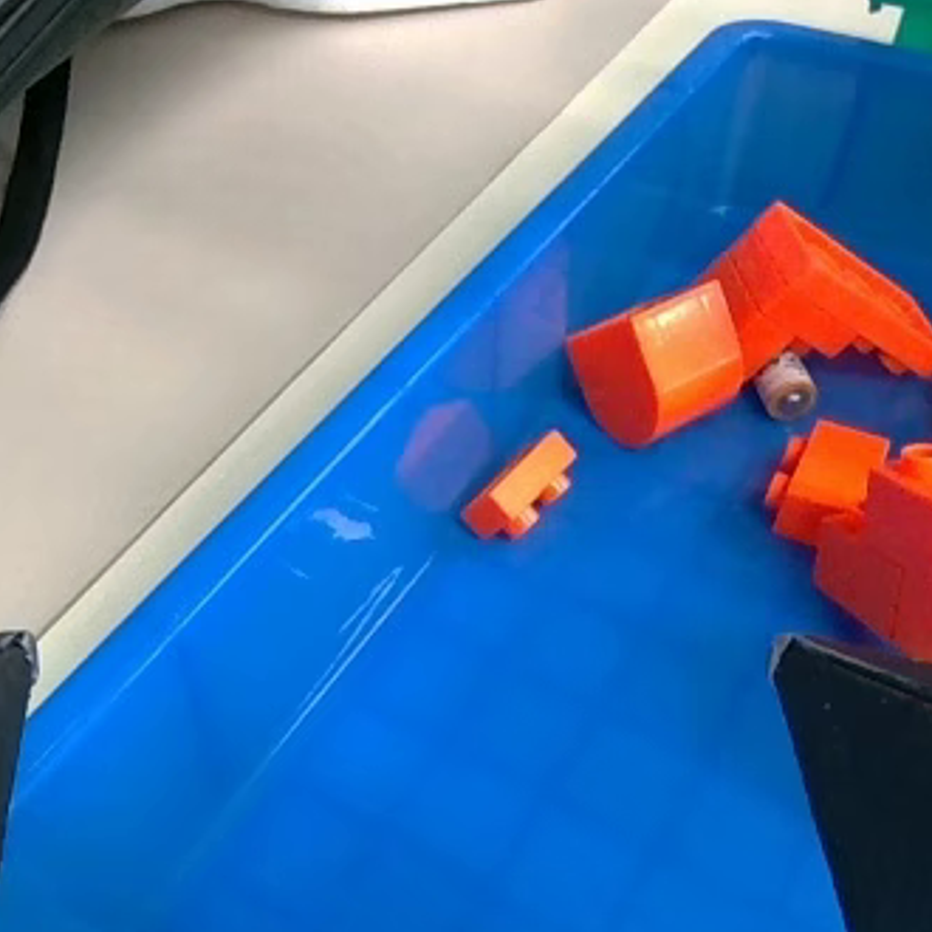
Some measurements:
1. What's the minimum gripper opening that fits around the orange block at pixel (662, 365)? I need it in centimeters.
3.8 cm
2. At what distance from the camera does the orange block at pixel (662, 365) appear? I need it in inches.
10.4 in
